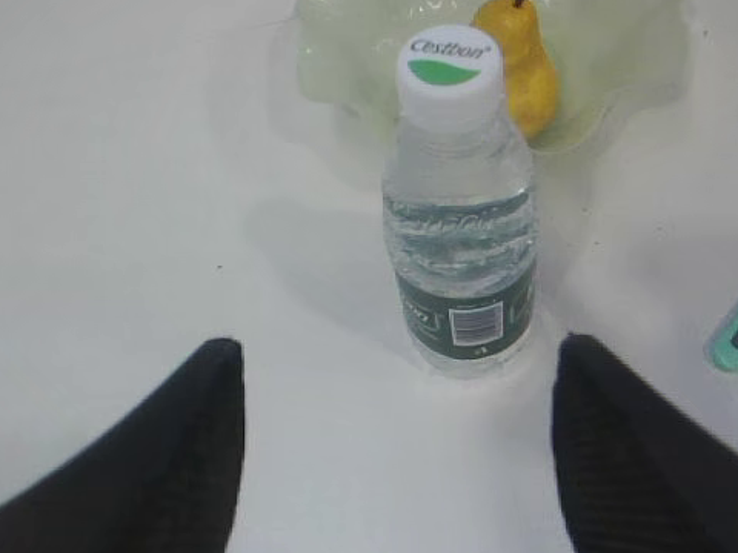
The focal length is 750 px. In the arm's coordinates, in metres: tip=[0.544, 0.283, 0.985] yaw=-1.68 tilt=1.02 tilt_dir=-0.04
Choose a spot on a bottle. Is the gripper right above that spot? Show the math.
Bottle: at (460, 205)
Going straight down, the gripper lands: below the image
Gap right in the image ≈ 0.012 m
Gap up in the image ≈ 0.100 m
Image right, in the arm's axes = (cos(yaw), sin(yaw)) = (cos(-1.68), sin(-1.68)) = (-0.109, -0.994)
Image up, in the arm's axes = (-sin(yaw), cos(yaw)) = (0.994, -0.109)
Move = gap right * image right + gap up * image up = 0.012 * (-0.109, -0.994) + 0.100 * (0.994, -0.109) = (0.098, -0.023) m
Target = tip + move = (0.544, 0.283) + (0.098, -0.023) = (0.642, 0.260) m
Distance to move = sqrt(0.098^2 + (-0.023)^2) = 0.101 m
Lined up (within 0.02 m)? 0.101 >= 0.02, so no
